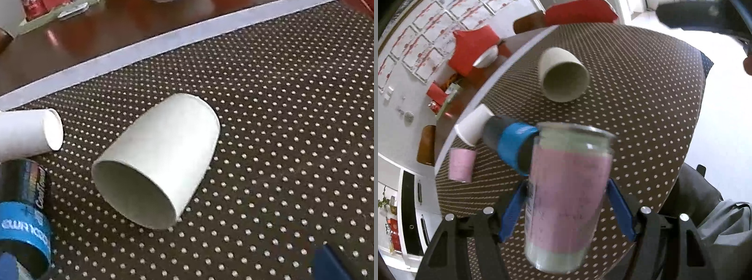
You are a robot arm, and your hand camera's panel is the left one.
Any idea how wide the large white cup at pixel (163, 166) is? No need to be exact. My estimate is 76 millimeters.
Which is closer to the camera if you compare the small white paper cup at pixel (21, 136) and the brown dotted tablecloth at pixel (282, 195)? It's the brown dotted tablecloth.
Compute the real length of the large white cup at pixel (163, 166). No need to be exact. around 124 millimeters
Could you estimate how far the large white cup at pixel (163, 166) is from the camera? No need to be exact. I'd say 268 millimeters.
